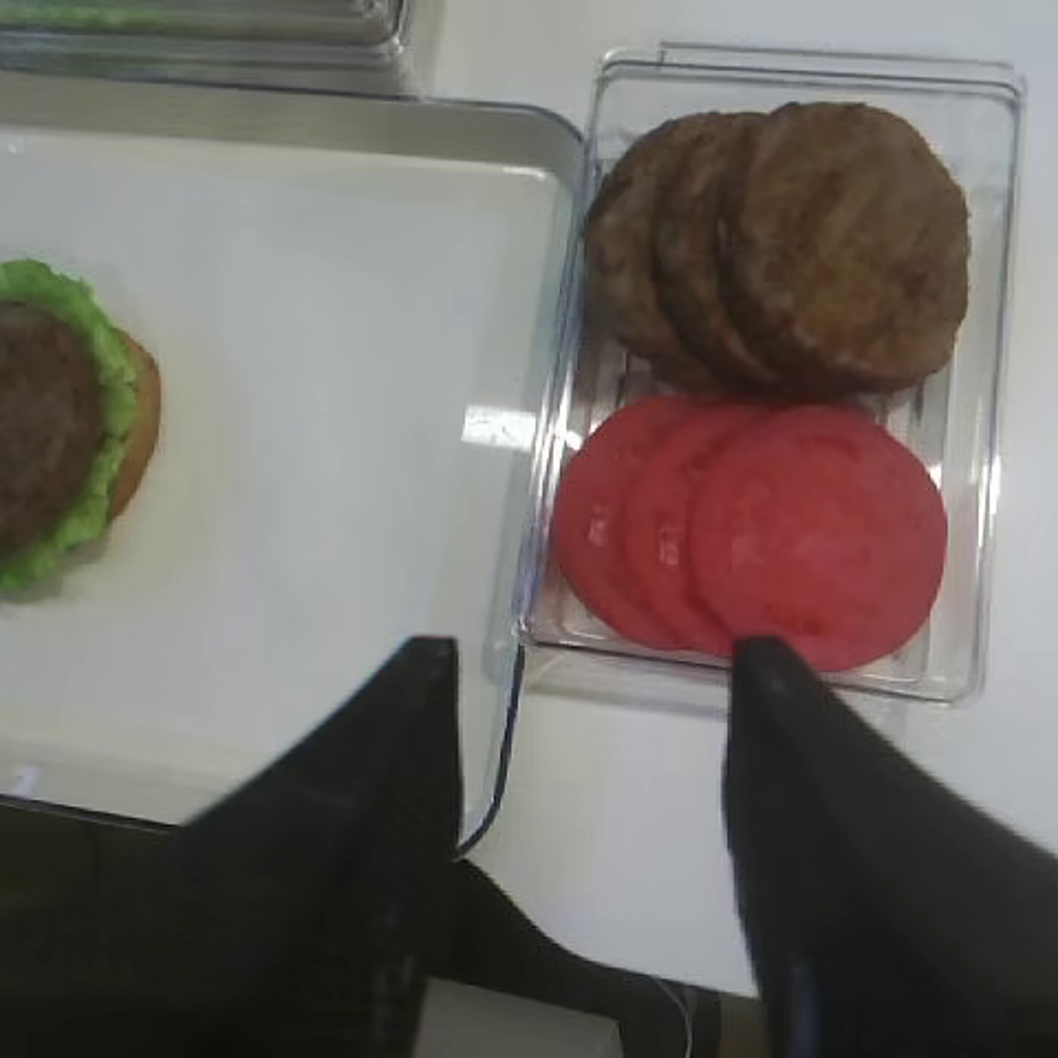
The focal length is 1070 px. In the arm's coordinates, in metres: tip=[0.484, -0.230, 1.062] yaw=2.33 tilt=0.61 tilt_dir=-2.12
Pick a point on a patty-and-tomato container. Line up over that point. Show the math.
Patty-and-tomato container: at (988, 397)
Where the gripper would land: (716, 745)
Gap right in the picture ~ 0.089 m
Gap up in the picture ~ 0.111 m
Picture right, in the arm's axes = (cos(yaw), sin(yaw)) = (cos(2.33), sin(2.33)) = (-0.688, 0.725)
Picture up, in the arm's axes = (-sin(yaw), cos(yaw)) = (-0.725, -0.688)
Move = gap right * picture right + gap up * picture up = 0.089 * (-0.688, 0.725) + 0.111 * (-0.725, -0.688) = (-0.142, -0.012) m
Goal = tip + move = (0.484, -0.230) + (-0.142, -0.012) = (0.342, -0.242) m
Length of the move = sqrt((-0.142)**2 + (-0.012)**2) = 0.143 m
Lined up before the move (within 0.02 m)? 0.143 >= 0.02, so no
